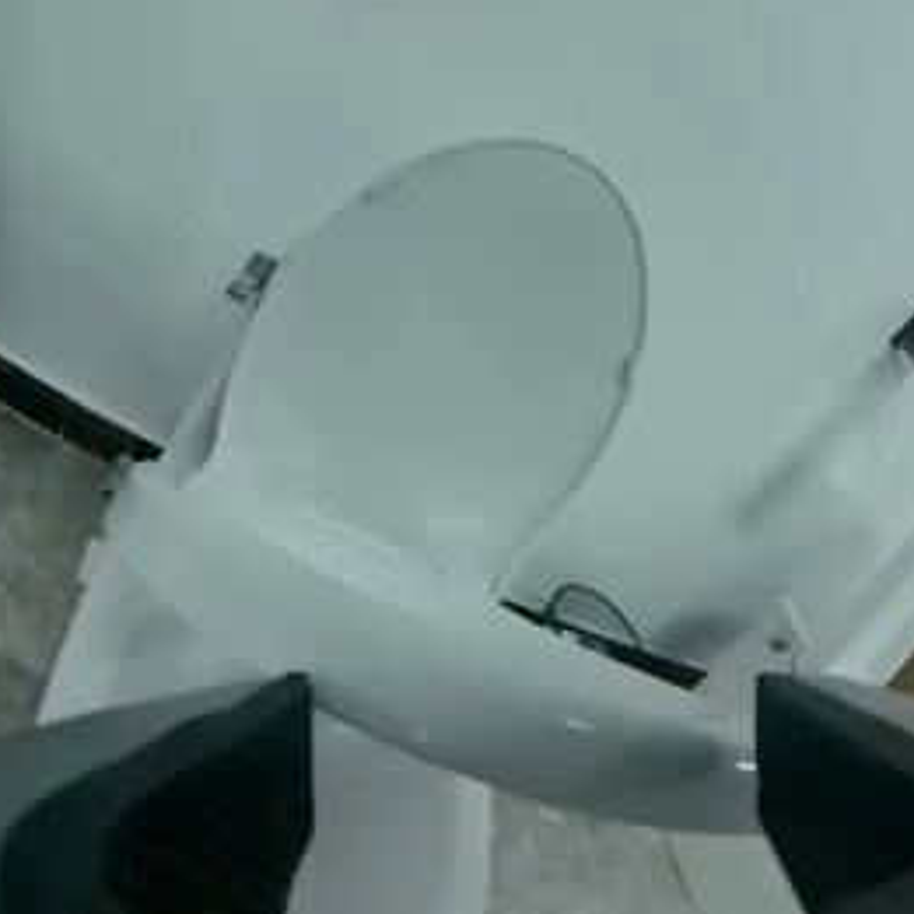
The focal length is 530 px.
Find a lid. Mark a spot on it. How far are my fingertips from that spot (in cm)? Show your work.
Where the fingertips would meet: at (575, 675), depth: about 11.0 cm
Lid: at (435, 369), depth: about 47.3 cm
Ahead = object depth - fingertip depth = 47.3 - 11.0 = 36.3 cm
Right of the fingertips: about -10.2 cm
Down from the fingertips: about -11.1 cm
Total distance = sqrt(ahead^2 + right^2 + down^2) = sqrt(36.3^2 + (-10.2)^2 + (-11.1)^2) = 39.3 cm
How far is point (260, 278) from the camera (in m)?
0.423
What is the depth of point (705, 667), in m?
1.424
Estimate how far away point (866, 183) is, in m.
0.722
